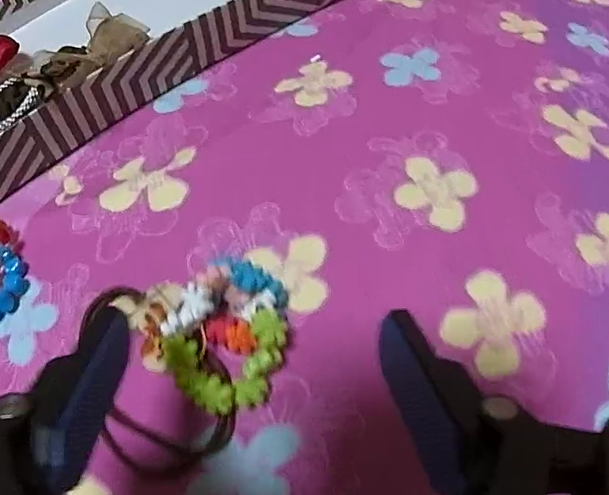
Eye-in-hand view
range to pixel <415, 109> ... 22 centimetres
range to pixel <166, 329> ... 15 centimetres
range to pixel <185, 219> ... 19 centimetres
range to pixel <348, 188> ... 20 centimetres
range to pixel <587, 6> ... 28 centimetres
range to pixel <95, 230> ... 19 centimetres
